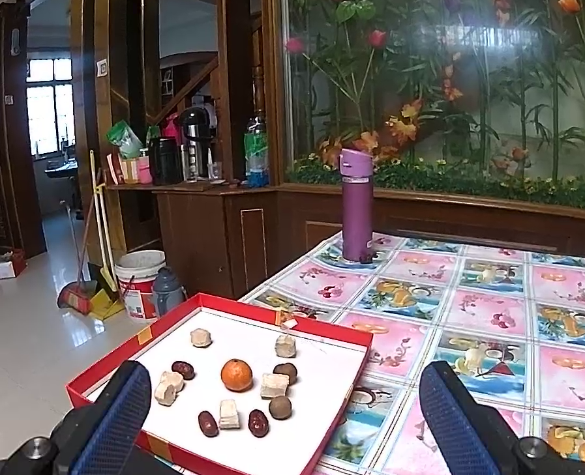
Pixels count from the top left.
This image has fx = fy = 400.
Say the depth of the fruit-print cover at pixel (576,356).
1.4 ft.
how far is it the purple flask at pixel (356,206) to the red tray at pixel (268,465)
1.8 ft.
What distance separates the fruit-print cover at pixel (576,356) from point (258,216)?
4.9 ft.
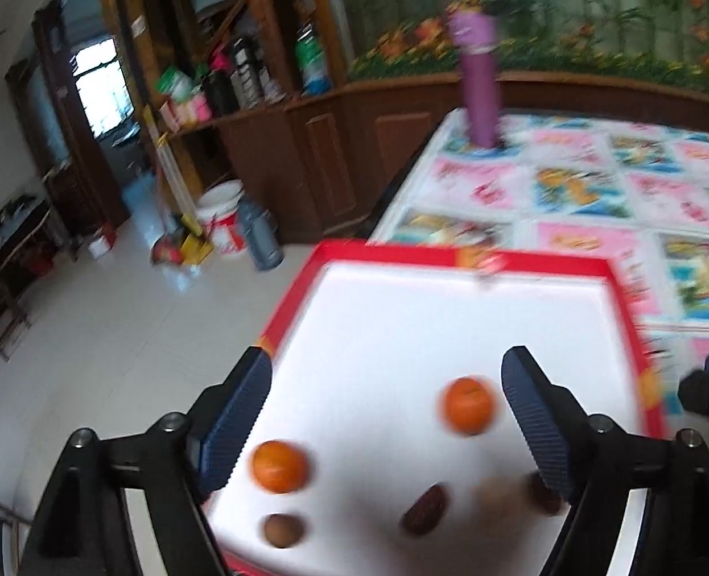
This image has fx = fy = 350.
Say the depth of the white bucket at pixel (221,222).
5.6 ft.
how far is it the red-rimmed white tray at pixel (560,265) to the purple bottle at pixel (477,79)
1.1 ft.
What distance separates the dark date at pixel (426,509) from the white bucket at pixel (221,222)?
5.8 ft.
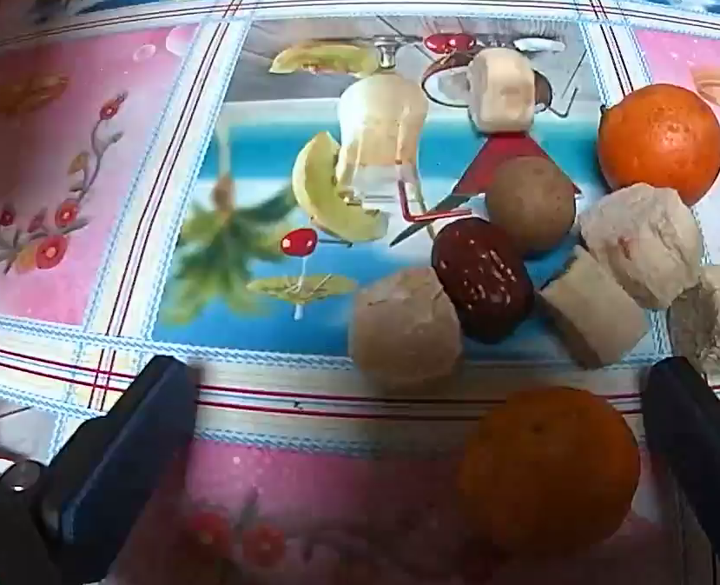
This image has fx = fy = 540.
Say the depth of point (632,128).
0.4 ft.
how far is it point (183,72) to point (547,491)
0.6 ft.
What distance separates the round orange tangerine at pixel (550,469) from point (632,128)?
0.3 ft.
